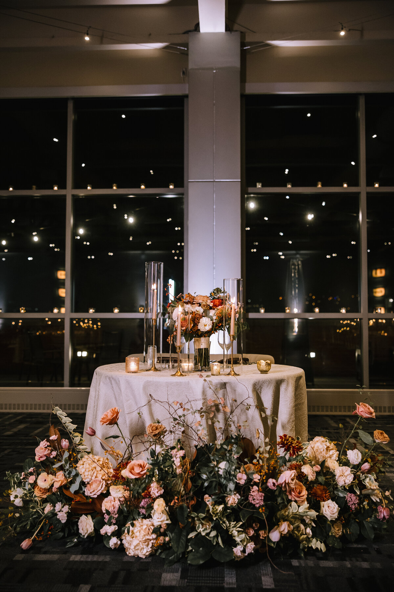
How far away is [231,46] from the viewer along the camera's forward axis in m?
4.30

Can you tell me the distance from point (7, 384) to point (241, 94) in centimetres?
437

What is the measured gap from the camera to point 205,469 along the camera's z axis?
1.68m

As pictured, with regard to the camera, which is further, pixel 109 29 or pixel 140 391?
pixel 109 29

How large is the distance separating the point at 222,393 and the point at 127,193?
11.3ft

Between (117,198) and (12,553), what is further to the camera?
(117,198)

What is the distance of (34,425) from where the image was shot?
12.9 feet

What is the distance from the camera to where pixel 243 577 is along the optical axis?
1568mm

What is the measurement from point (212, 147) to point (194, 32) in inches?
48.8

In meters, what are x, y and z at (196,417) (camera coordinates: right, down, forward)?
(0.00, 0.58, 1.91)

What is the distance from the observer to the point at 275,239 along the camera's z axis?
15.7ft

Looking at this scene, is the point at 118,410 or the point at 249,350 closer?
the point at 118,410

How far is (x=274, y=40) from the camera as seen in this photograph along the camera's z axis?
14.6 ft

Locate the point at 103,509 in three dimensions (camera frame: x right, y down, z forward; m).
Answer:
(-0.39, 0.90, 1.69)

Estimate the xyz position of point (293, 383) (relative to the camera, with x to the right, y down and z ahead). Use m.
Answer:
(0.49, 0.44, 2.03)

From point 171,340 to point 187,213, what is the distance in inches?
104

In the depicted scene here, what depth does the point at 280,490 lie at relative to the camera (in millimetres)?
1648

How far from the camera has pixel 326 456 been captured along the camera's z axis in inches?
71.2

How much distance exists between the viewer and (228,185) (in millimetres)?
4348

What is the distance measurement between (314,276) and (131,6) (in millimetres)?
3690

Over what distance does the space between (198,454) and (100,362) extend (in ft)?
10.4
